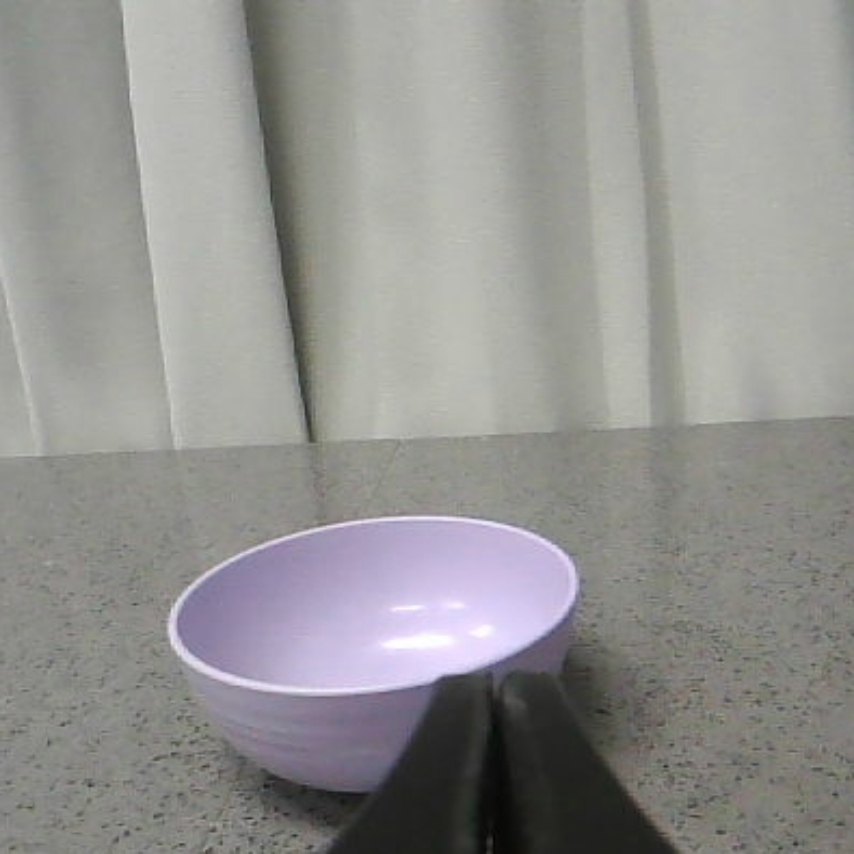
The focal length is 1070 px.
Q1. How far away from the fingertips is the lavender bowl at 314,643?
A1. roughly 0.286 m

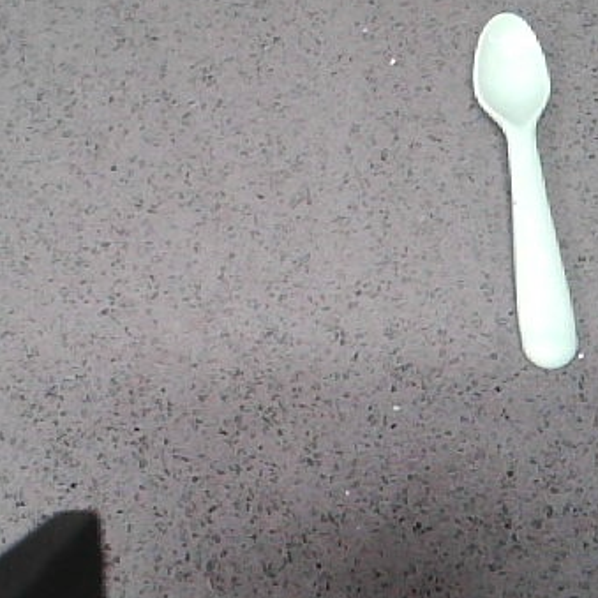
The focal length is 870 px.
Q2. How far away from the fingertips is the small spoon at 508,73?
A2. roughly 0.304 m

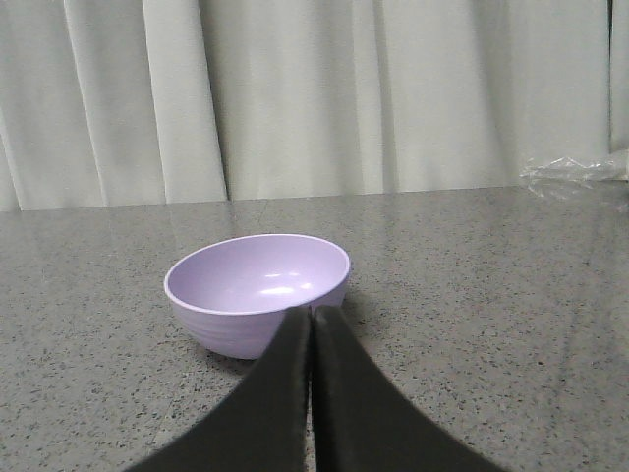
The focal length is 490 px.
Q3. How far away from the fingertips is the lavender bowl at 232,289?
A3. roughly 0.287 m

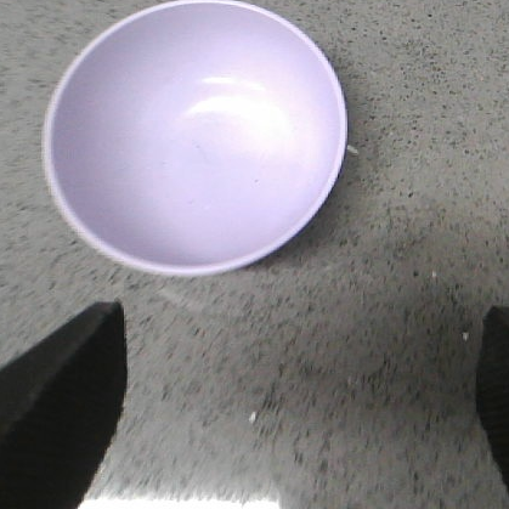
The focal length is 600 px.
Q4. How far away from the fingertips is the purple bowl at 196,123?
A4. roughly 0.221 m

